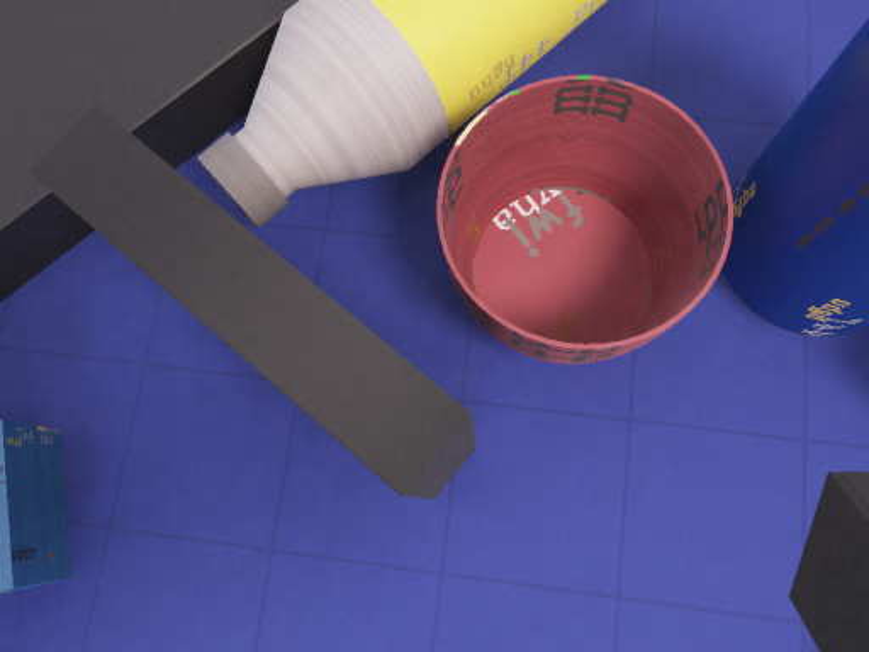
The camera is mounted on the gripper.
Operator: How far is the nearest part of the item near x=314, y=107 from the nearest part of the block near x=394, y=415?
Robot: ~9 mm.
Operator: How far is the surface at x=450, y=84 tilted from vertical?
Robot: ~27 deg.
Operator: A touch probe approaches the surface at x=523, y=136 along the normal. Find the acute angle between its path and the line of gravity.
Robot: ~83 deg.
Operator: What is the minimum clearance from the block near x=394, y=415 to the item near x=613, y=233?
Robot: ~27 mm.
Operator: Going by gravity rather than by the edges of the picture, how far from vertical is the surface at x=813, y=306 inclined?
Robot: ~0 deg.
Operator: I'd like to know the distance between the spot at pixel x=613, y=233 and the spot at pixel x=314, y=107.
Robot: ~113 mm.
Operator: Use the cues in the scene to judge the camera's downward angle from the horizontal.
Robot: ~76 deg.
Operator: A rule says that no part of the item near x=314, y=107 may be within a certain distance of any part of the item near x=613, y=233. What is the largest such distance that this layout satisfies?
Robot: ~17 mm.
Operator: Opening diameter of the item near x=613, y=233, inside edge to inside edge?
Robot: ~79 mm.
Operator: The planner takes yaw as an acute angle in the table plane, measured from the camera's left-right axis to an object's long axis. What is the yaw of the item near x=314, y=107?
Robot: ~42 deg.
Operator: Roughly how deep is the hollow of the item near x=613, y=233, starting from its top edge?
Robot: ~58 mm.
